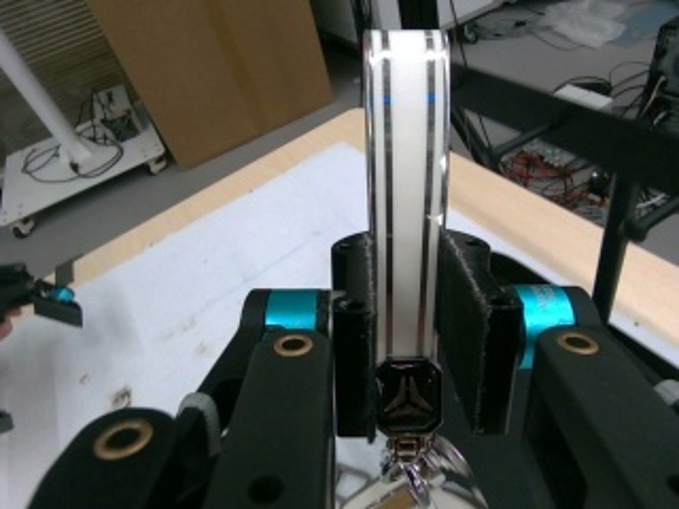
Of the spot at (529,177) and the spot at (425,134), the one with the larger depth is the spot at (529,177).
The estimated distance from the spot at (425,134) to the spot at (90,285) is 19.8 in.
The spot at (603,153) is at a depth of 7.5 in.
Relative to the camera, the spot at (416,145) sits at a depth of 3.5 in.
